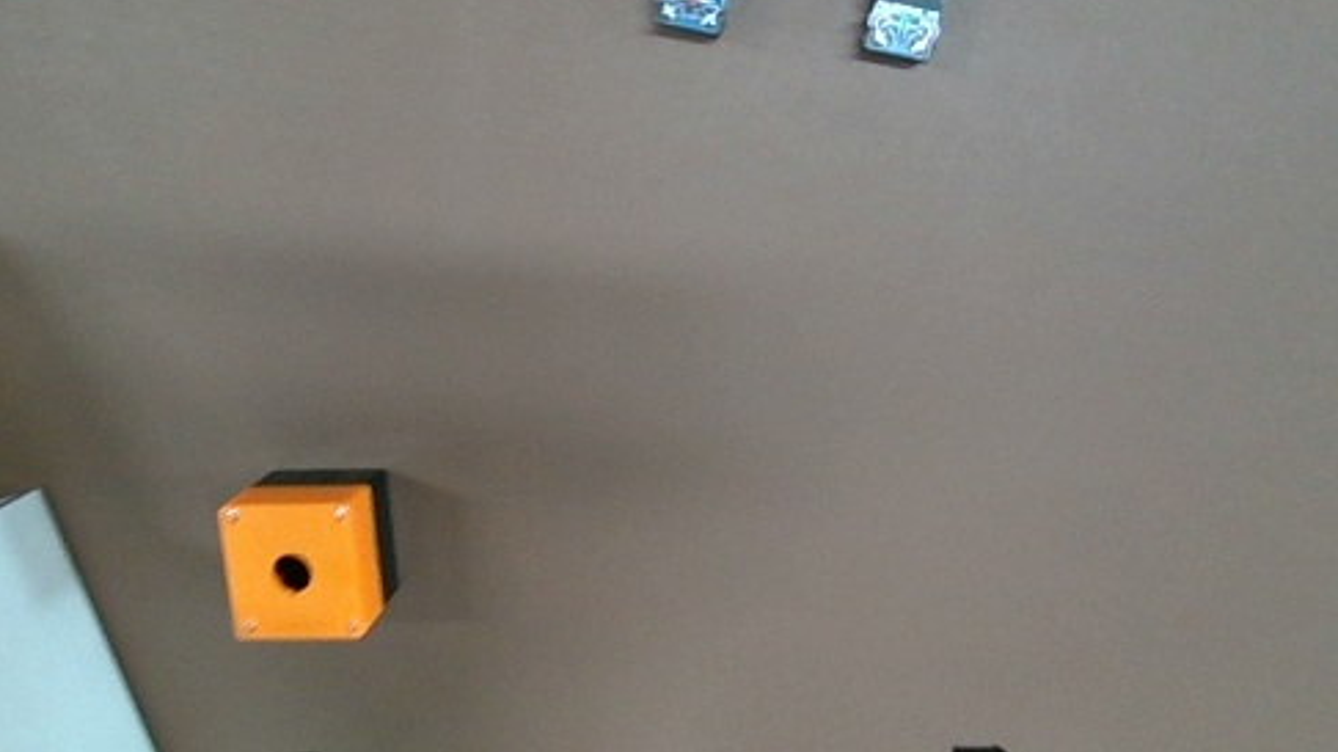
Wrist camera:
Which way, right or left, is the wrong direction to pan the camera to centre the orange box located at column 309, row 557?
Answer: right
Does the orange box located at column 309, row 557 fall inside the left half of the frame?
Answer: yes
